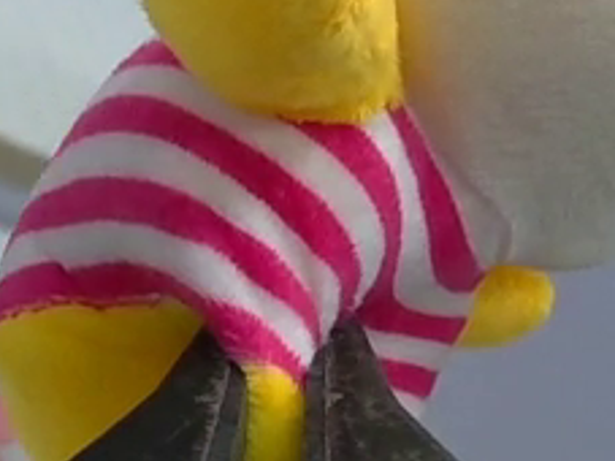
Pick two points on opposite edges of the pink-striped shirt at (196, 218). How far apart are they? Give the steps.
Actual size: about 5.8 cm
Edges: (43, 175), (470, 296)
Size in the image = sqrt((470 - 43)^2 + (296 - 175)^2) = 444 px
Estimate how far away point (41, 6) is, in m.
0.35
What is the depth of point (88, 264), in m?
0.12
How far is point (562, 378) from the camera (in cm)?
90.0
